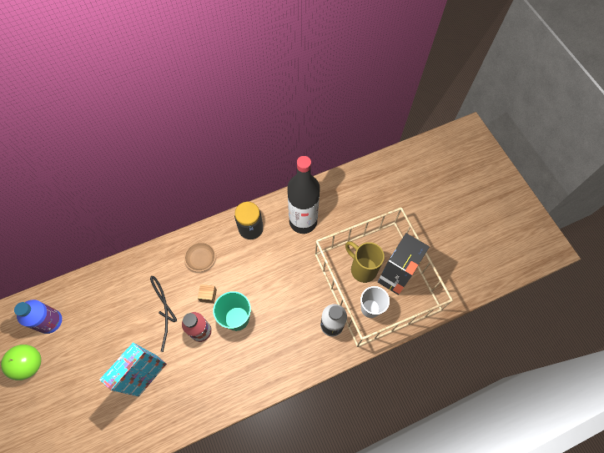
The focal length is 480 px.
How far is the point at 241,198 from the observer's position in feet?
6.14

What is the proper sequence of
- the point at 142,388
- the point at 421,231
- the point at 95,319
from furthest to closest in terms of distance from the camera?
the point at 421,231, the point at 95,319, the point at 142,388

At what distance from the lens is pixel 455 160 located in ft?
4.46

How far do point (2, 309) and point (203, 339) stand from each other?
0.51m

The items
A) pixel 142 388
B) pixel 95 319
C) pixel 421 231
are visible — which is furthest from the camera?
pixel 421 231

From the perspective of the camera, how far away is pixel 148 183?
1526 millimetres

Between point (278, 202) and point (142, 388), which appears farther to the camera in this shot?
point (278, 202)

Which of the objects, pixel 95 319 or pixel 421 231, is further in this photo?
pixel 421 231

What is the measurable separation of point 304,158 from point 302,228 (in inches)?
10.50

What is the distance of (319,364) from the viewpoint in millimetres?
1134

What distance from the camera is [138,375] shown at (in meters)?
1.02

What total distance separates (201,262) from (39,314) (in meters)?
0.38

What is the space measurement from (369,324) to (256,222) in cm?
37.7

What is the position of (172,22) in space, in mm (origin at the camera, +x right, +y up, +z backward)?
(-282, 444, -1050)

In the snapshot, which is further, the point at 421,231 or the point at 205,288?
the point at 421,231

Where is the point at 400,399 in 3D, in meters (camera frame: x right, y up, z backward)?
(0.397, -0.699, -1.926)

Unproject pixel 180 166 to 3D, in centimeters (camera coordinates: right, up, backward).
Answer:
(-38.4, 19.0, -152.1)

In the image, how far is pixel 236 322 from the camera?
1170 millimetres

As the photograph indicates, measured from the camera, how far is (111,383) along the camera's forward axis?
3.103 feet

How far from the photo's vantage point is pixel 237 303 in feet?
3.81

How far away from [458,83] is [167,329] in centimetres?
208.0

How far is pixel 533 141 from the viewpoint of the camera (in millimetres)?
1676

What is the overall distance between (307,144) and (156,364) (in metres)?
0.96
